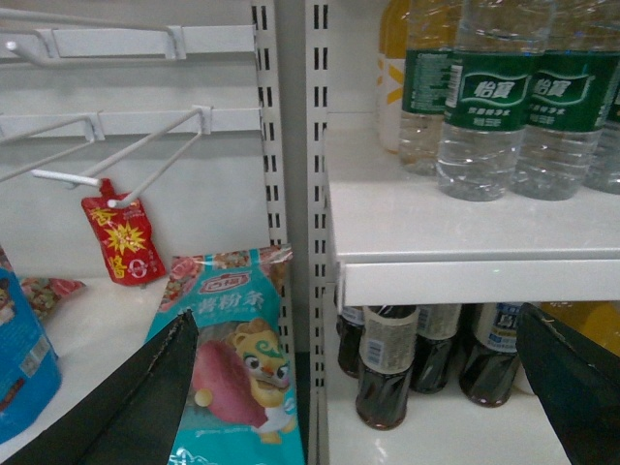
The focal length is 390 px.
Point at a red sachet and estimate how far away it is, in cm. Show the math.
Position in the image: (121, 237)
Edge pixels: (98, 241), (149, 221)
Size in the image = √((149 − 98)² + (241 − 221)²) = 55 px
Physical size ≈ 8.8 cm
Depth = focal length × physical size ÷ size in the image = 390 × 8.8 ÷ 55 = 62.4 cm
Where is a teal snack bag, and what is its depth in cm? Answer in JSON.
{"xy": [237, 359], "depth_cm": 44.2}
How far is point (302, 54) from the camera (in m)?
0.548
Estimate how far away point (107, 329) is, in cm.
55.4
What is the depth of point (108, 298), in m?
0.616
